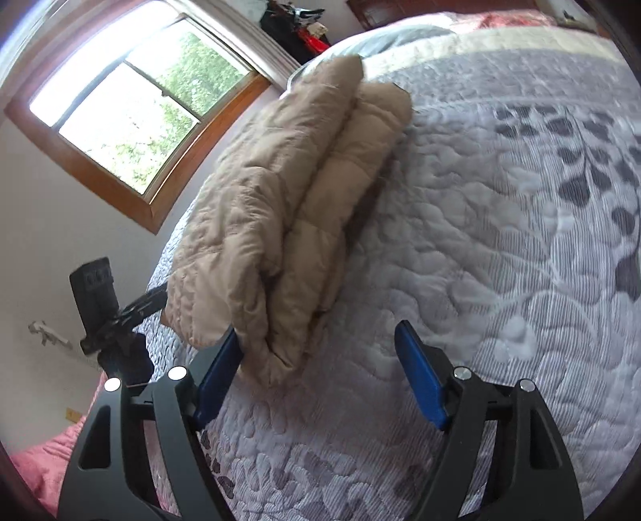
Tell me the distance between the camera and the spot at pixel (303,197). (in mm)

About 161 millimetres

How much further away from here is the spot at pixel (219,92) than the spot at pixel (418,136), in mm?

About 1234 millimetres

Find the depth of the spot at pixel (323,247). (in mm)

About 156 millimetres

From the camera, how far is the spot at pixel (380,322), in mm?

About 145 millimetres

